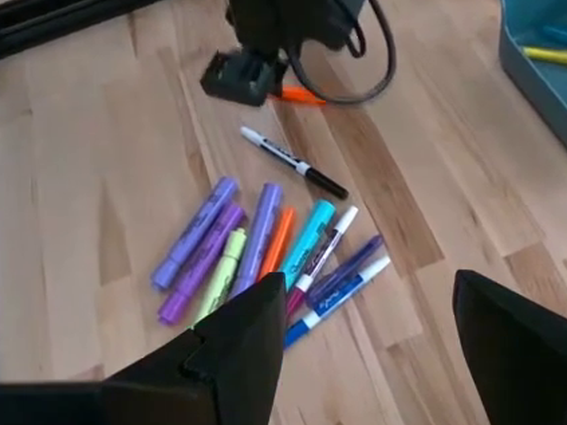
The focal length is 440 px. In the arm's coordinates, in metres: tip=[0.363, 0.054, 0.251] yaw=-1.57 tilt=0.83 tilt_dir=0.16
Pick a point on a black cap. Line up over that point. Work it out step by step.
Black cap: pixel (326, 183)
Where the gripper would land: (404, 382)
Offset right in the picture ~ -0.061 m
Offset up in the picture ~ 0.177 m
Picture right, in the arm's axes = (cos(yaw), sin(yaw)) = (cos(-1.57), sin(-1.57)) = (0.001, -1.000)
Picture up, in the arm's axes = (-sin(yaw), cos(yaw)) = (1.000, 0.001)
Move = offset right * picture right + offset up * picture up = -0.061 * (0.001, -1.000) + 0.177 * (1.000, 0.001) = (0.177, 0.061) m
Target = tip + move = (0.363, 0.054) + (0.177, 0.061) = (0.540, 0.115) m
Distance to move = sqrt(0.177**2 + 0.061**2) = 0.187 m
Lined up already (within 0.02 m)? 0.187 >= 0.02, so no
